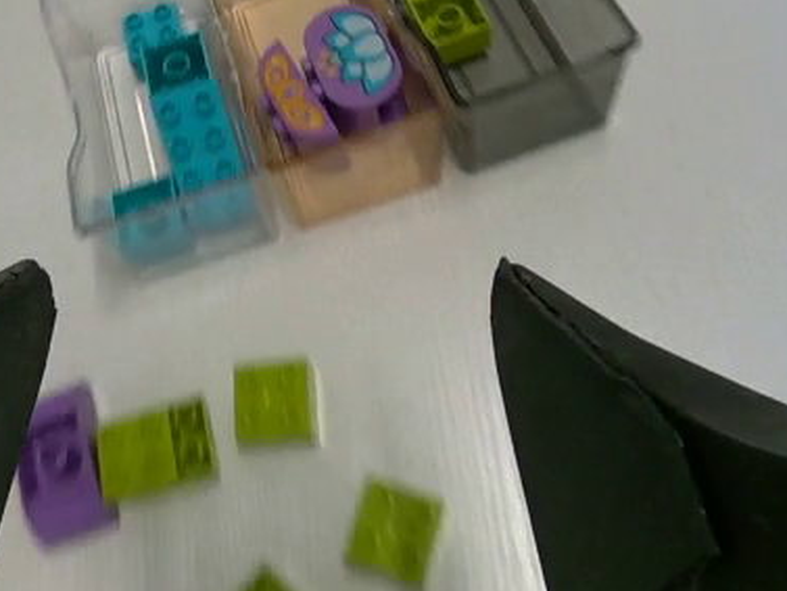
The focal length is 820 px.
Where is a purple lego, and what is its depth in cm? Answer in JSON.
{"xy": [57, 473], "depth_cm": 33.4}
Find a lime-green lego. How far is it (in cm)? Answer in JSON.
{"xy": [451, 17], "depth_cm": 41.3}
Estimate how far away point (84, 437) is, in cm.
33.8
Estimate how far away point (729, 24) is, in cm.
40.4
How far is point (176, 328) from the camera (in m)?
0.377
